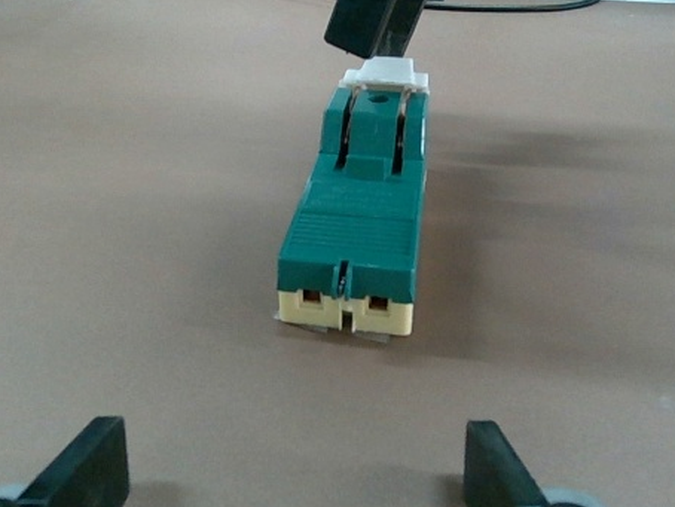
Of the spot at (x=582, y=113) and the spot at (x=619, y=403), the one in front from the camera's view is the spot at (x=619, y=403).
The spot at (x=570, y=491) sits 14.4 cm from the camera.
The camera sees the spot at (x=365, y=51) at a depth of 24.6 cm.
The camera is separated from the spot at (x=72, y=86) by 38.1 cm.
